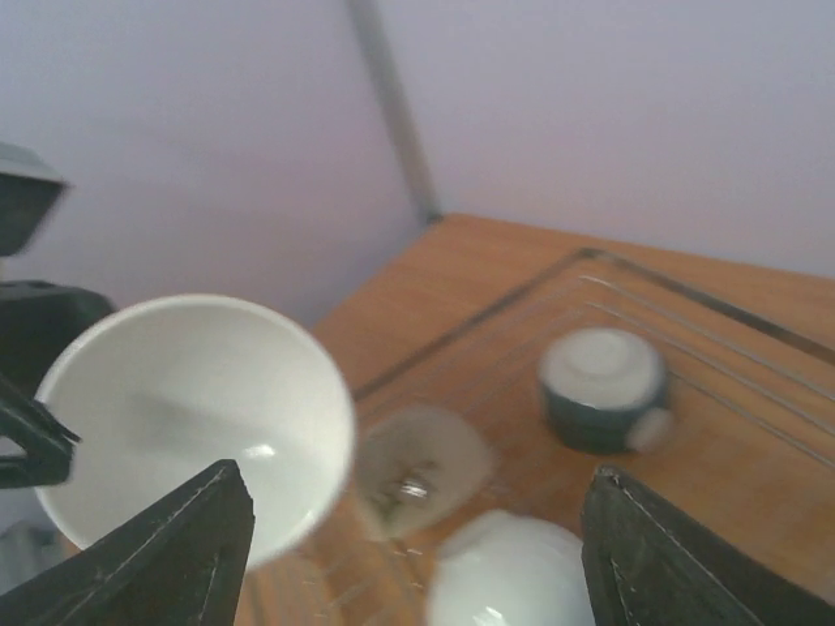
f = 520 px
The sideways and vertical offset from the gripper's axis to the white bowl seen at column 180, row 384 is 4.1 inches to the left and 2.2 inches down.
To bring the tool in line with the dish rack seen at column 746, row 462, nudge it right.
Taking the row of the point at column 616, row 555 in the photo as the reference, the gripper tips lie above it.
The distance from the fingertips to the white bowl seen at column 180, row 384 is 6.5 inches.
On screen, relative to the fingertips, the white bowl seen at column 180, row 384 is higher.
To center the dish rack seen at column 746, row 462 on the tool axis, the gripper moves 10.4 inches to the right and 8.5 inches down.
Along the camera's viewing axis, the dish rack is 16.0 inches out.
